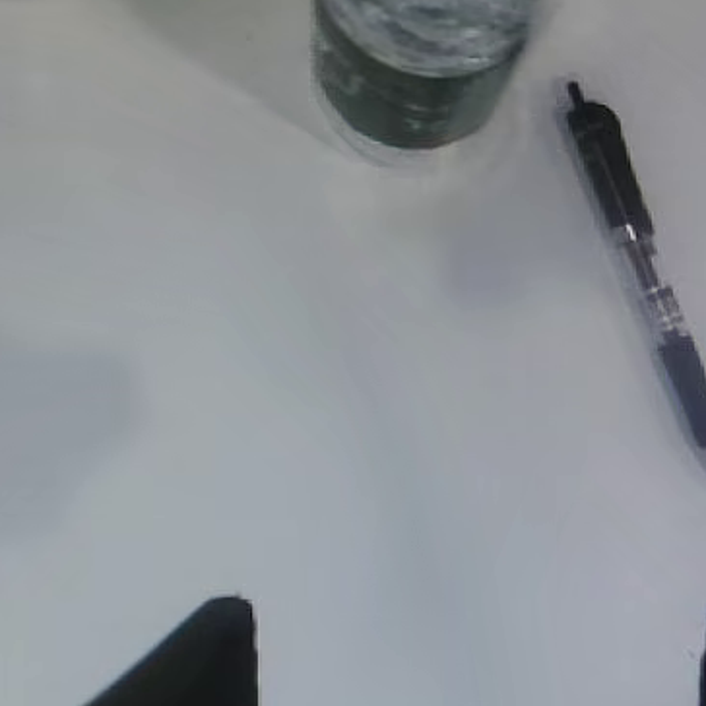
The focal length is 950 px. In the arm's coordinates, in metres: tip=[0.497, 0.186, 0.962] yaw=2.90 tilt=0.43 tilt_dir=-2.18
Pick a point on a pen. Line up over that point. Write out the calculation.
Pen: pixel (594, 125)
Spot straight below the gripper: (378, 530)
Error right in the picture: about 0.068 m
Error up in the picture: about 0.133 m
Picture right, in the arm's axes = (cos(yaw), sin(yaw)) = (cos(2.90), sin(2.90)) = (-0.971, 0.239)
Picture up, in the arm's axes = (-sin(yaw), cos(yaw)) = (-0.239, -0.971)
Move = error right * picture right + error up * picture up = 0.068 * (-0.971, 0.239) + 0.133 * (-0.239, -0.971) = (-0.098, -0.113) m
Target = tip + move = (0.497, 0.186) + (-0.098, -0.113) = (0.399, 0.073) m
Length of the move = sqrt((-0.098)^2 + (-0.113)^2) = 0.150 m
Lined up to begin with (within 0.02 m)? 0.150 >= 0.02, so no
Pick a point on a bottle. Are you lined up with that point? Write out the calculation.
Bottle: pixel (414, 55)
Spot straight below the gripper: (378, 530)
Error right in the picture: about 0.001 m
Error up in the picture: about 0.118 m
Picture right, in the arm's axes = (cos(yaw), sin(yaw)) = (cos(2.90), sin(2.90)) = (-0.971, 0.239)
Picture up, in the arm's axes = (-sin(yaw), cos(yaw)) = (-0.239, -0.971)
Move = error right * picture right + error up * picture up = 0.001 * (-0.971, 0.239) + 0.118 * (-0.239, -0.971) = (-0.029, -0.114) m
Target = tip + move = (0.497, 0.186) + (-0.029, -0.114) = (0.468, 0.072) m
Length of the move = sqrt((-0.029)^2 + (-0.114)^2) = 0.118 m
Lined up (within 0.02 m)? 0.118 >= 0.02, so no
